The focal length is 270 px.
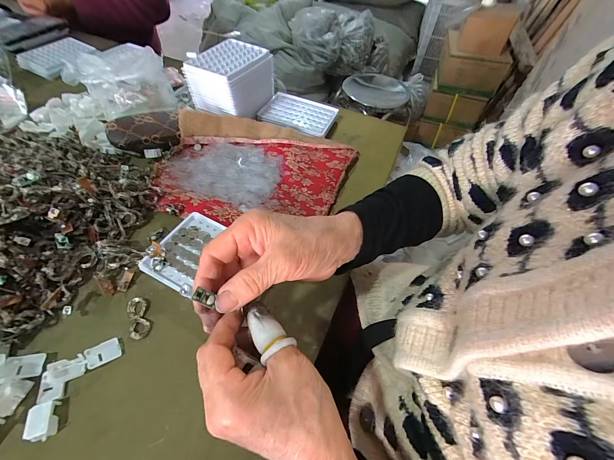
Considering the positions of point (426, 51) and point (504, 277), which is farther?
point (426, 51)

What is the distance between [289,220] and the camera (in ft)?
0.715

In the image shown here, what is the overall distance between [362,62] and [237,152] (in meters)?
1.292

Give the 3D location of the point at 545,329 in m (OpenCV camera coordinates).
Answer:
(0.111, 0.047, 0.127)

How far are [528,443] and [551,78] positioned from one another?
1.392m

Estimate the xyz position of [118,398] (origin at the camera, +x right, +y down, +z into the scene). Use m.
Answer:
(-0.174, 0.156, 0.251)

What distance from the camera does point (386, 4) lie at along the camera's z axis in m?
2.244

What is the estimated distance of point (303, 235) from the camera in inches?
8.13

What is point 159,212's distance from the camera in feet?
1.229

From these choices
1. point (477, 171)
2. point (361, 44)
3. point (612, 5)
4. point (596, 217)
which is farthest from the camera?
point (361, 44)

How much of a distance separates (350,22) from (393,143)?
128.8cm

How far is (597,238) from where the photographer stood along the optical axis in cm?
14.1

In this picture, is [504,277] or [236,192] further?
[236,192]

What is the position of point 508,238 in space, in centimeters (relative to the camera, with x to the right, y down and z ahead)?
(14.0, 0.6, 18.9)

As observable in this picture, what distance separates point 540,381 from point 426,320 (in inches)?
3.47

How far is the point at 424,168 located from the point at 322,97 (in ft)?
5.233

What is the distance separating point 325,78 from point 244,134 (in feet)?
4.148

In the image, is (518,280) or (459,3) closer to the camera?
(518,280)

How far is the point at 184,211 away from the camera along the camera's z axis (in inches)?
14.68

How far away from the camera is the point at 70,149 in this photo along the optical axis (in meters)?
0.376

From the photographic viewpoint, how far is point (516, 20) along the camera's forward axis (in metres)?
1.265

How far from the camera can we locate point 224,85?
16.45 inches

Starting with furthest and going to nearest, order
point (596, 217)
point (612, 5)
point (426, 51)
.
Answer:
1. point (426, 51)
2. point (612, 5)
3. point (596, 217)
